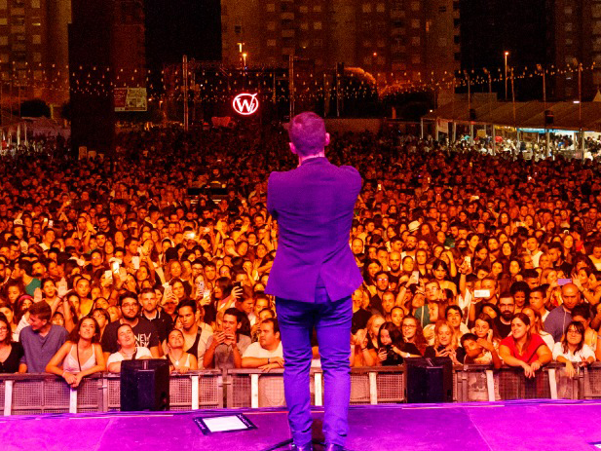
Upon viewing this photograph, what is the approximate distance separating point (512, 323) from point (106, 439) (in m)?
3.70

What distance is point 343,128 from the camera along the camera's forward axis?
60.0 metres

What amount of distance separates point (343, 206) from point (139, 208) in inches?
485

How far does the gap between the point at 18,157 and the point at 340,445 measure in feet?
119

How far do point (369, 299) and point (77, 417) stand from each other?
3709mm

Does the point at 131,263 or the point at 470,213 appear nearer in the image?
the point at 131,263

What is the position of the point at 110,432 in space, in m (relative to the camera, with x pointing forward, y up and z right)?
(4.76, -0.92, -0.85)

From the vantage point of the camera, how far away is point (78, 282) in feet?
27.6

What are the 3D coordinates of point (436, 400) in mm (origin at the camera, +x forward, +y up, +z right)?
(5374, -868, 673)

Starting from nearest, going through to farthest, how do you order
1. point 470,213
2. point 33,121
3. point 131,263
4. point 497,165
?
point 131,263, point 470,213, point 497,165, point 33,121

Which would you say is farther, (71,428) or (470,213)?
(470,213)

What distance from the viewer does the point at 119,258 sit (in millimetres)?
10678

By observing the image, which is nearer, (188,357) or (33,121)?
(188,357)

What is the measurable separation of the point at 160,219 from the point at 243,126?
4216cm

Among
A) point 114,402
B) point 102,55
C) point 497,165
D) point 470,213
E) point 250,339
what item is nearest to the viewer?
point 114,402

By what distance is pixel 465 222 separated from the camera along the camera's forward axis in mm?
13363

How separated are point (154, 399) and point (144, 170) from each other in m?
20.4

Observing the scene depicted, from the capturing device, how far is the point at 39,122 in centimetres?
6808

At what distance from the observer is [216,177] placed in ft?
71.5

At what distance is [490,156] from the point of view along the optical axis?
3500 cm

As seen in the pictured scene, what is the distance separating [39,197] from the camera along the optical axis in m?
17.6

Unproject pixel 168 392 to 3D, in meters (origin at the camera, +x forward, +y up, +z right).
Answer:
(5.32, -0.83, -0.66)

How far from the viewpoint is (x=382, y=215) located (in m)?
13.6
